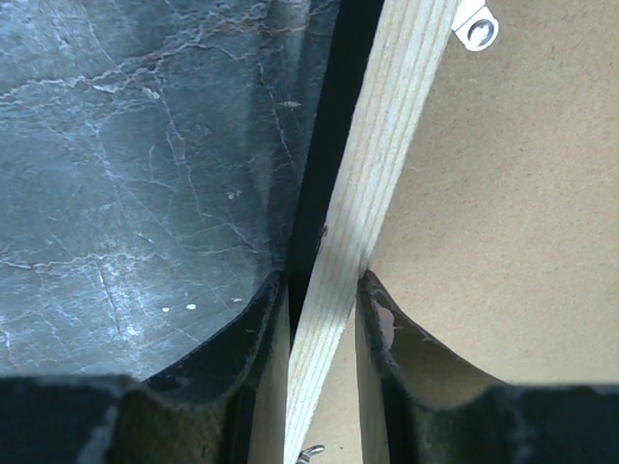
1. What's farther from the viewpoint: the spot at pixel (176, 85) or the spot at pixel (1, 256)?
spot at pixel (1, 256)
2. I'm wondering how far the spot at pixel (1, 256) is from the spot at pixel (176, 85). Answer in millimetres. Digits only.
64
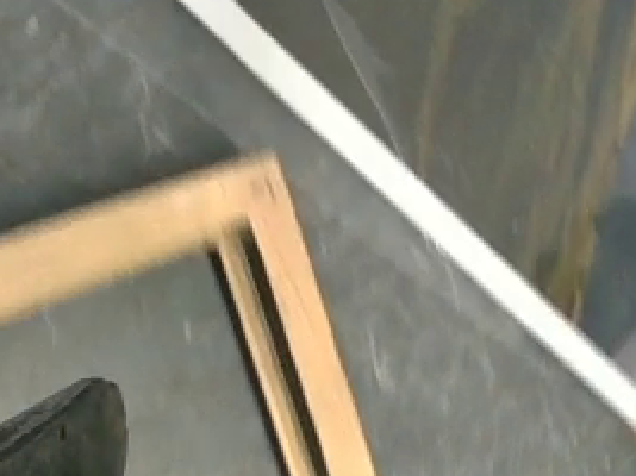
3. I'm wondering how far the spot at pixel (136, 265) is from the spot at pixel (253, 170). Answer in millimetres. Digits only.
40
